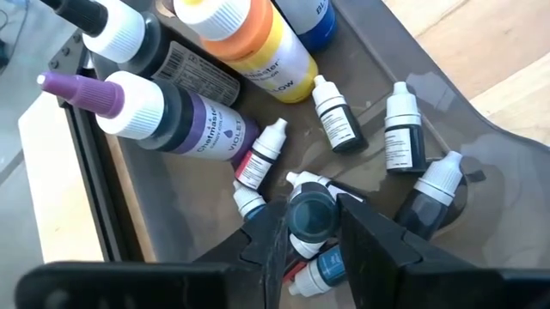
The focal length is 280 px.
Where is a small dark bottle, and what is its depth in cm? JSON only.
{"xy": [406, 155], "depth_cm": 14.0}
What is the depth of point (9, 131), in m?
2.070
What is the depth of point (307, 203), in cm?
9.6
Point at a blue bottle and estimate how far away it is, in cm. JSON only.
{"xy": [310, 14], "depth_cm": 15.6}
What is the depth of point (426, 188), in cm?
13.4
